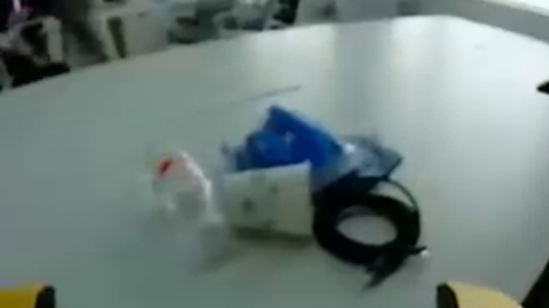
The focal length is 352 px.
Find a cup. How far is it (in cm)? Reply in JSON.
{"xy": [270, 199], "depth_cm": 31.6}
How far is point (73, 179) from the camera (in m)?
0.461
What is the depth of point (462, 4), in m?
2.078
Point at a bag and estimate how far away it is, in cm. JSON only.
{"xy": [298, 149], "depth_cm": 41.0}
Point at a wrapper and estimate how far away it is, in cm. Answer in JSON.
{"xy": [180, 184], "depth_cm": 34.7}
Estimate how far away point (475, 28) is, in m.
1.458
